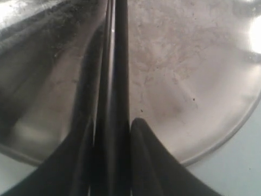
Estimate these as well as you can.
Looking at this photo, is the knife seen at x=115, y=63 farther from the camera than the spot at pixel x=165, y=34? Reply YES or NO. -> NO
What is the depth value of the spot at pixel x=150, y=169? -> 0.081 meters
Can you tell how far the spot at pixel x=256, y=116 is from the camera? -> 0.204 meters
